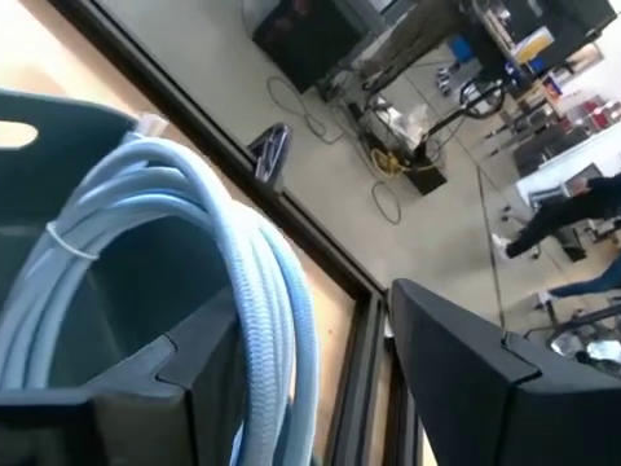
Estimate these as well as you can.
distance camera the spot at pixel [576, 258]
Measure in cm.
485.3 cm.
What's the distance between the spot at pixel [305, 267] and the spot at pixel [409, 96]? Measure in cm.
339.9 cm.
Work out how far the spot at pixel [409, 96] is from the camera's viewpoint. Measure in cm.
344.4 cm.
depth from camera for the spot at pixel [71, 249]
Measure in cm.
13.3 cm.
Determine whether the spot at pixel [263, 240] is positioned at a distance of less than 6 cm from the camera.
Nope.
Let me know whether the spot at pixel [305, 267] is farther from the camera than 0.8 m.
Nope.
